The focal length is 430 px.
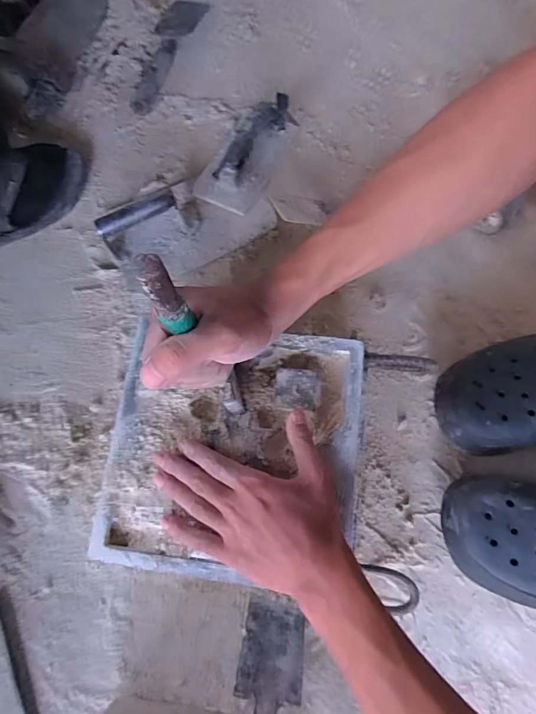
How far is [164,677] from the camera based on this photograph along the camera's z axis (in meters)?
0.46

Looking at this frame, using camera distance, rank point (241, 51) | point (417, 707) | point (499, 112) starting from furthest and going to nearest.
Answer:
1. point (241, 51)
2. point (499, 112)
3. point (417, 707)

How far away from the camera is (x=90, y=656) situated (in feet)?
1.56

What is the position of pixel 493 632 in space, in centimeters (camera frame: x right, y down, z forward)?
(23.6, 28.9, 45.3)

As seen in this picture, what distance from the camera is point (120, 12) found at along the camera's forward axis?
69.5cm

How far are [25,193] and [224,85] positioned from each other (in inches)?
13.66

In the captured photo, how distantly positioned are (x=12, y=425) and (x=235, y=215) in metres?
0.40

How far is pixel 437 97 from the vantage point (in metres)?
0.69

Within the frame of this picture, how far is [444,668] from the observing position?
0.45 meters

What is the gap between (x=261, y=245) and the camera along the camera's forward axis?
0.60 m

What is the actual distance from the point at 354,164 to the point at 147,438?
0.50 meters

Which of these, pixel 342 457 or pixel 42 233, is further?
pixel 42 233

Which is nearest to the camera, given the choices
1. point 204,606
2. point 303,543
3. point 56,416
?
point 303,543

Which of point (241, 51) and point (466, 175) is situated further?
point (241, 51)

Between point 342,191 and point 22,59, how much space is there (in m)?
0.47

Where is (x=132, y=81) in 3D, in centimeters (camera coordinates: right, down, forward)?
(-21.9, -44.6, 69.9)

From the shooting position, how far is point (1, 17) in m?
0.61

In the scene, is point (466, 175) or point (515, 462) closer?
point (466, 175)

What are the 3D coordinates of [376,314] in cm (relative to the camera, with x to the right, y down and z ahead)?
(14.2, -5.6, 56.3)

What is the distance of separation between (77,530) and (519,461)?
522 mm

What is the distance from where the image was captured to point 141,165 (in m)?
0.65

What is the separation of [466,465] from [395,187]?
13.49 inches

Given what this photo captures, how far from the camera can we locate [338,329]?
0.56 meters
